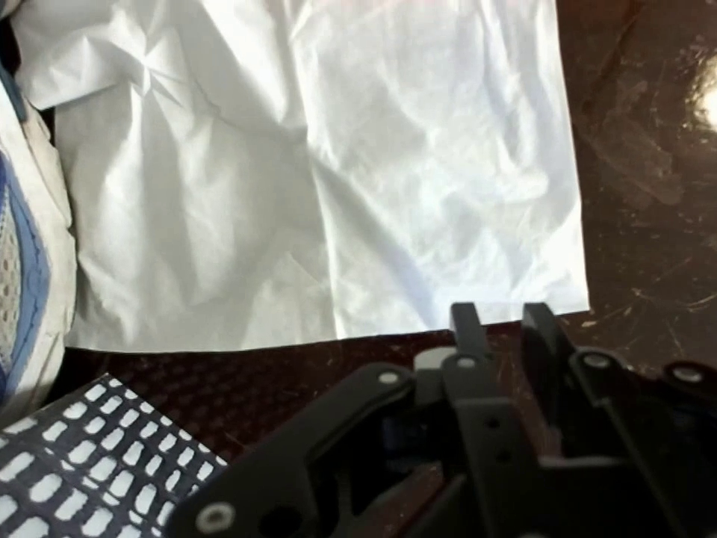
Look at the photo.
**Give the 3D distance separating the surface at (x=481, y=509) and the white sheet at (x=318, y=179). I need it in inches. A rough figure will do.**
roughly 6 inches

**Where along the depth axis is the surface at (x=163, y=361), counting from the camera, in inches? A rough figure will do.**
roughly 9 inches

**From where this photo was taken, how far away is the white sheet at (x=318, y=179), in inches? A rough figure will do.**
roughly 8 inches

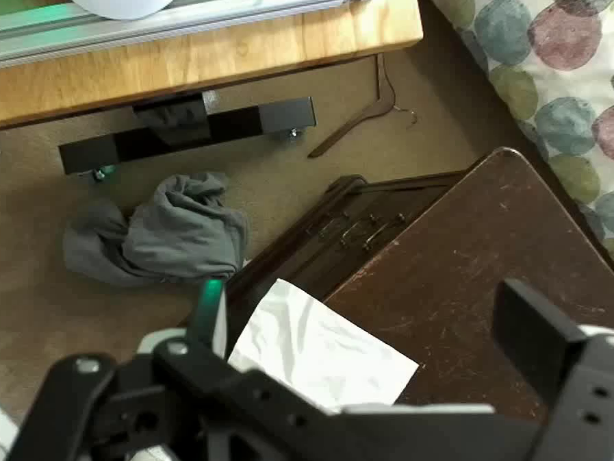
**Give the 3D distance separating the wooden table at (x=168, y=63) and the wrinkled white sheet at (x=322, y=346). I need it in inches. A rough figure will do.**
roughly 15 inches

**Where along the depth axis is the surface at (x=343, y=401), counting from the camera, in inches? A rough figure will do.**
roughly 23 inches

**From where this photo was taken, how far away is the wooden table at (x=168, y=63), in inches? A rough figure will do.**
roughly 23 inches

